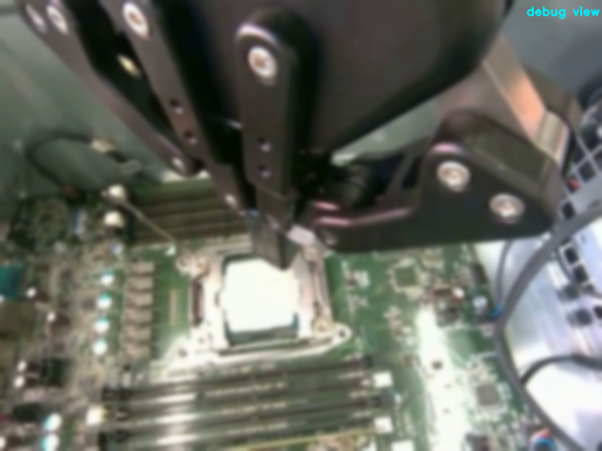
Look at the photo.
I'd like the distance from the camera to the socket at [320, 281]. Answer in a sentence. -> I'd estimate 233 millimeters.
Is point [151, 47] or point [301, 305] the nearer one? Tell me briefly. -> Looks like point [151, 47].
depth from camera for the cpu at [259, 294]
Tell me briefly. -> Looks like 226 millimeters.
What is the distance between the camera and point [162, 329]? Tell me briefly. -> 225 millimeters from the camera.
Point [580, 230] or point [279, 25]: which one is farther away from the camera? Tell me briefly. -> Probably point [580, 230].
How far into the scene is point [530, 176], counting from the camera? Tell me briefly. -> Depth: 65 millimeters.
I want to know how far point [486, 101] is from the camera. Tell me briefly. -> Approximately 66 millimeters.
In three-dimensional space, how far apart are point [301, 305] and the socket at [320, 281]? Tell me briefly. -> About 20 millimeters apart.
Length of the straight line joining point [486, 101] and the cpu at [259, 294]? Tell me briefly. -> Somewhere around 182 millimeters.
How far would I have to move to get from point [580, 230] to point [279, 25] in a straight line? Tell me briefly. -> 177 millimeters or so.
